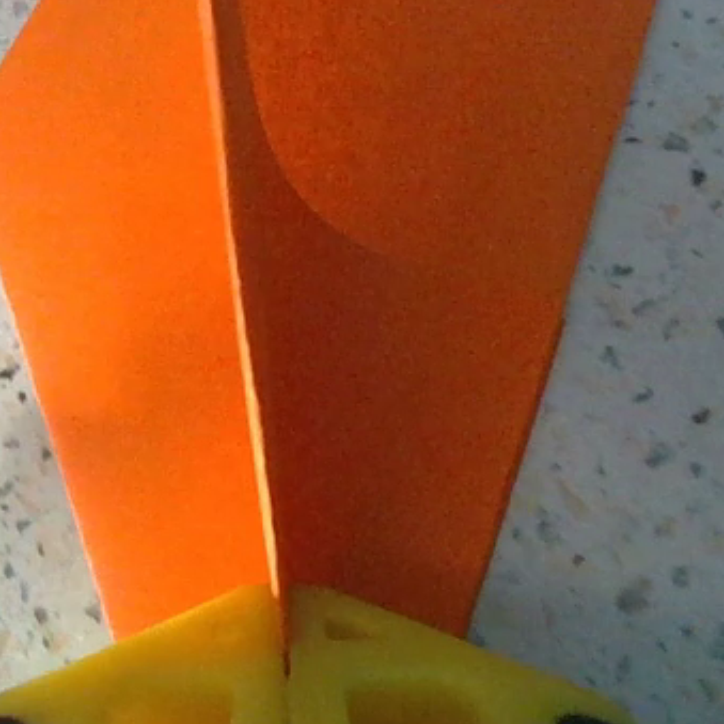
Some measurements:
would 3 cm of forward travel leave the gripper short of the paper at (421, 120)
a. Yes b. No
a
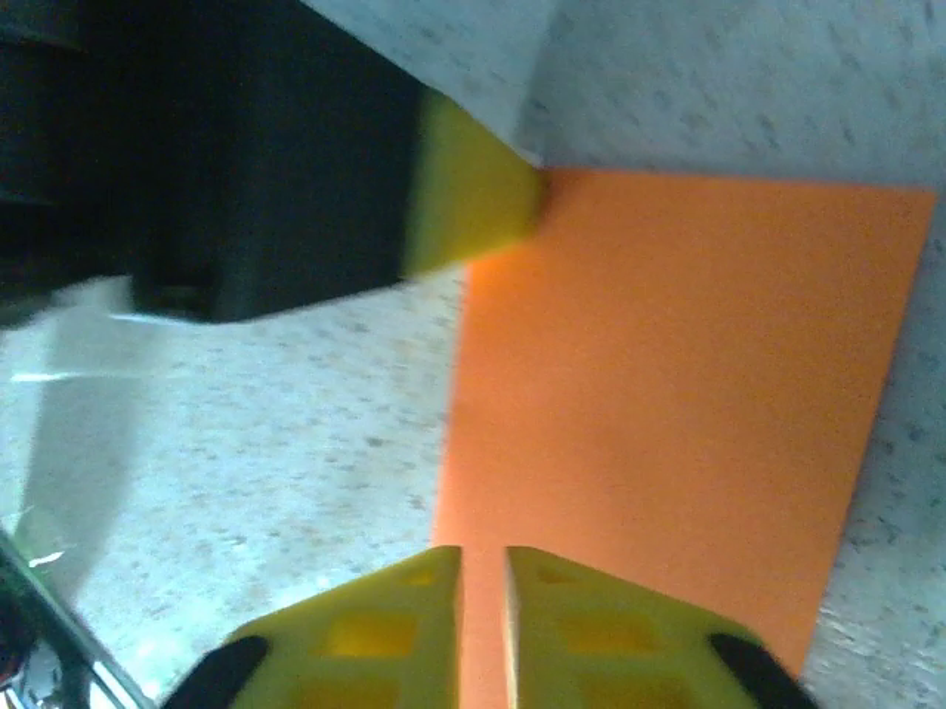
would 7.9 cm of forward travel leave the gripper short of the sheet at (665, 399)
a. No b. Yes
a
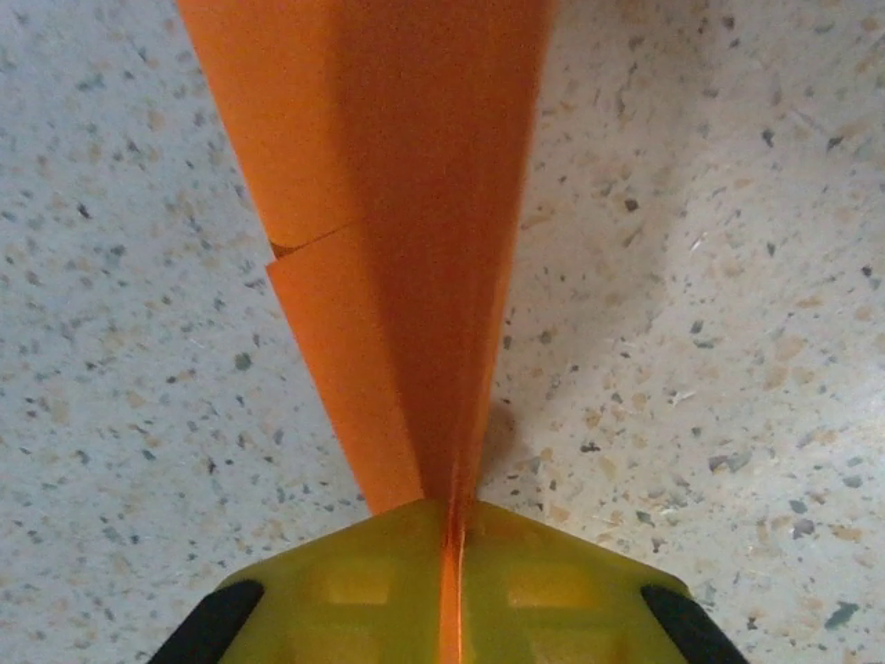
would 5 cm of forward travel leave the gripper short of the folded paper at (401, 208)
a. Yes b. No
b
